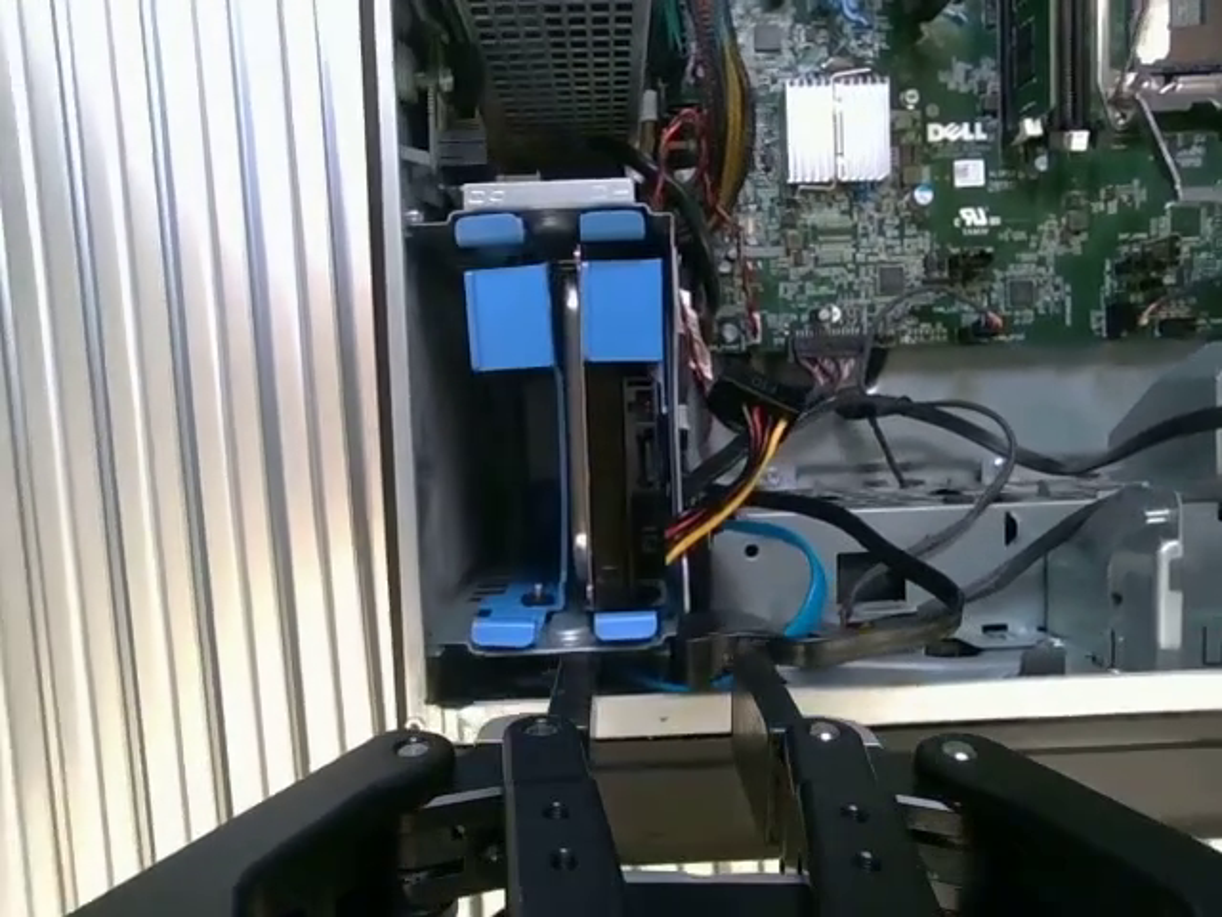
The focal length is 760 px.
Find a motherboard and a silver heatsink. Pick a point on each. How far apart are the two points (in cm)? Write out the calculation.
Motherboard: pixel (1075, 237), depth ≈ 33.4 cm
Silver heatsink: pixel (837, 119), depth ≈ 32.3 cm
Offset in the image plane ≈ 12.0 cm
Depth offset = 33.4 - 32.3 = 1.1 cm
Distance = √(offset in the image plane² + depth offset²) = √(12.0² + 1.1²) = 12.1 cm
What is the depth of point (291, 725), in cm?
37.0
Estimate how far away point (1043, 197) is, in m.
0.333
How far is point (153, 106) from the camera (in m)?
0.353
